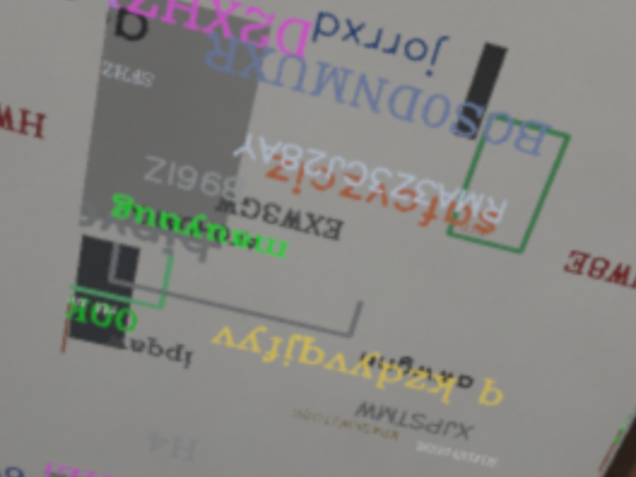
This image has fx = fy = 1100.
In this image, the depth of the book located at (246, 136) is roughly 0.122 m.
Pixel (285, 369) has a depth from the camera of 0.140 m.
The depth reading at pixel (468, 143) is 0.119 m.
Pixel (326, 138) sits 0.121 m from the camera.
